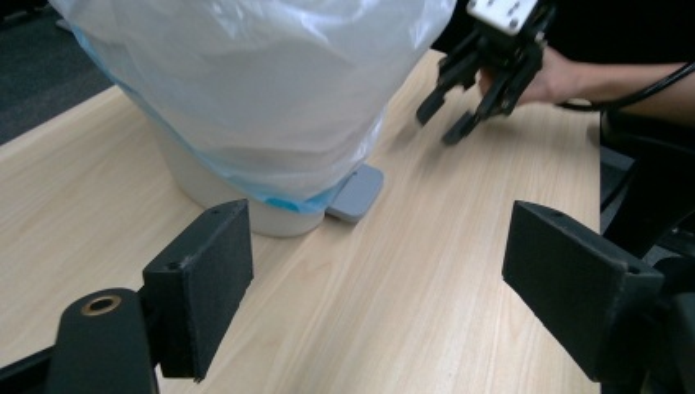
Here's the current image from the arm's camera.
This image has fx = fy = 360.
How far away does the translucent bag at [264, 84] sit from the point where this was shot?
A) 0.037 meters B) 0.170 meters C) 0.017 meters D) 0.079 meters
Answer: B)
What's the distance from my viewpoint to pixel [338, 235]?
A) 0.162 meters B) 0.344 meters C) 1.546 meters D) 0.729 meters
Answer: B)
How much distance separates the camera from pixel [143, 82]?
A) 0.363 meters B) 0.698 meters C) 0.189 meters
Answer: C)
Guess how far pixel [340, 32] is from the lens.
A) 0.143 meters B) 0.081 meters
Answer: A)
